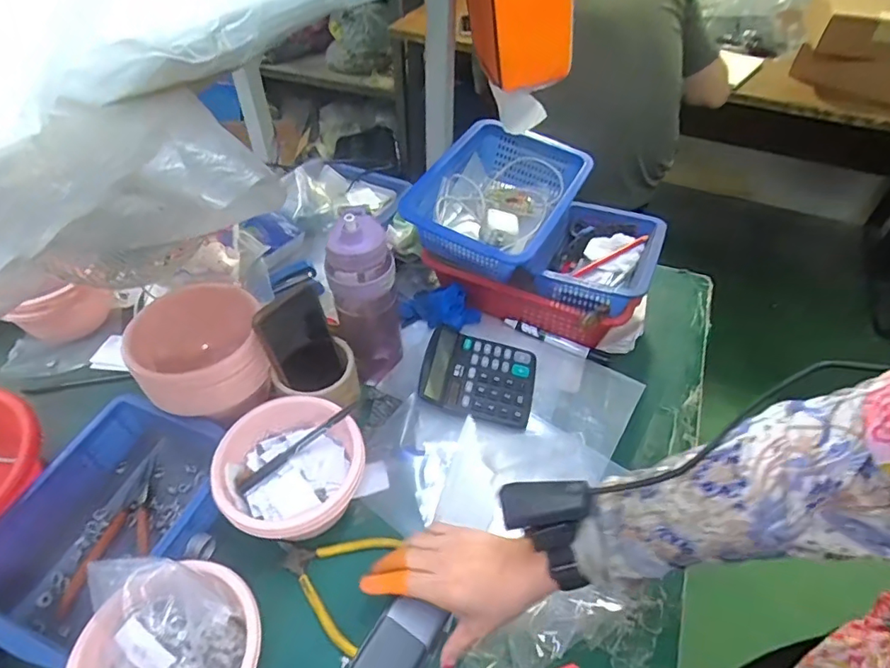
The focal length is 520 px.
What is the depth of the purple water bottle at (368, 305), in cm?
65.7
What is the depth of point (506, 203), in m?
0.727
